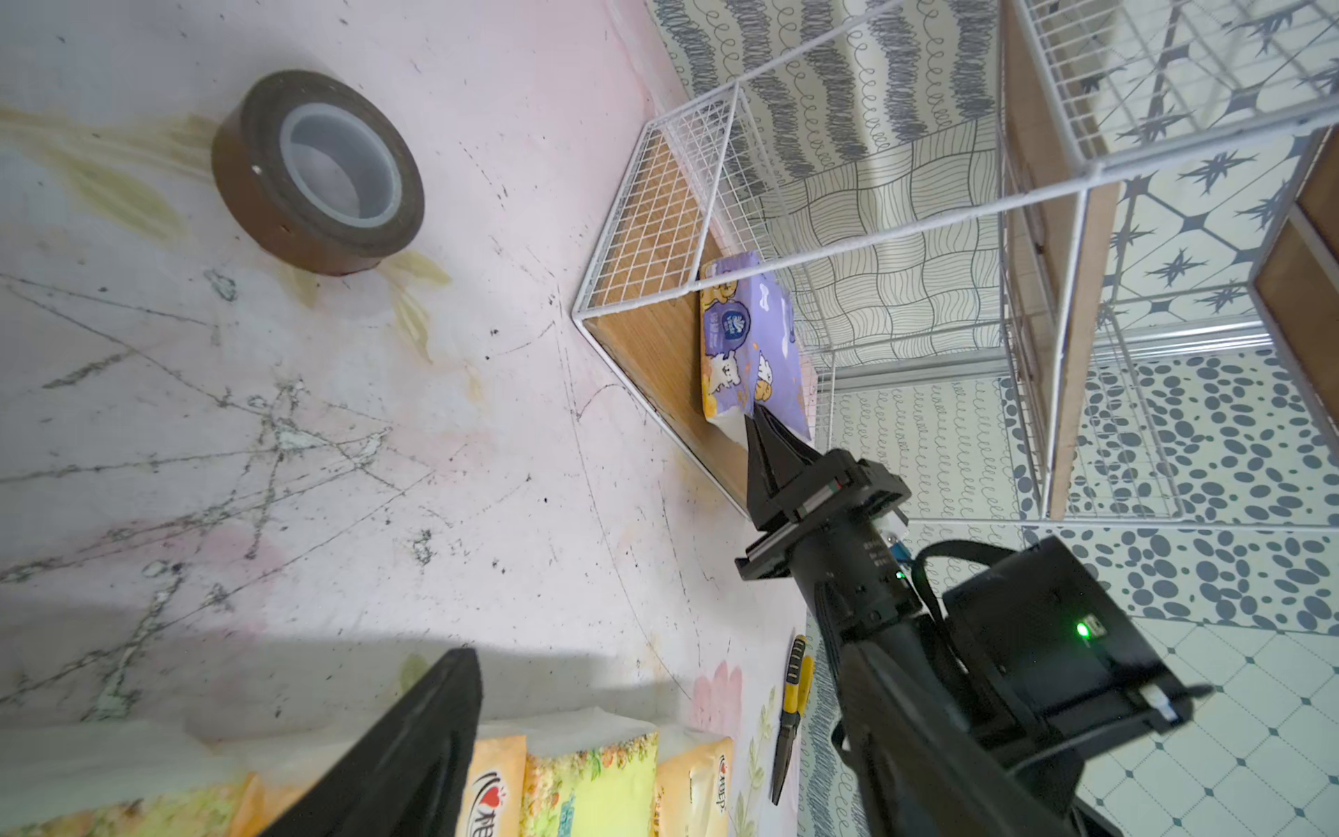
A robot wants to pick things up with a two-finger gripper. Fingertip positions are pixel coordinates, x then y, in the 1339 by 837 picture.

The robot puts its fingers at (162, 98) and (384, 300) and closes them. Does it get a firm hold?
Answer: Yes

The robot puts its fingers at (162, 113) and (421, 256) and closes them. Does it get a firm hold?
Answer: Yes

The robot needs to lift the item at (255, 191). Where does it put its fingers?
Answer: [[205, 65], [405, 280]]

